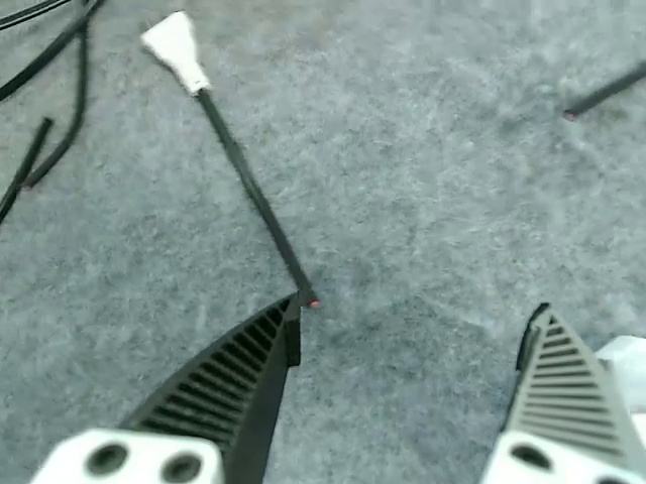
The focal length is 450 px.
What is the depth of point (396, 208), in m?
0.198
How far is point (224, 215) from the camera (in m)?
0.213
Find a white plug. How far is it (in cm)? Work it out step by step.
Pixel: (169, 39)
Opposite edges: (160, 22), (205, 88)
Size in the image = sqrt((205 - 160)**2 + (88 - 22)**2) = 80 px
True size ~ 3.8 cm
Distance = focal length * true size / size in the image = 450 * 3.8 / 80 = 21.4 cm
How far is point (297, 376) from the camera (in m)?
0.195
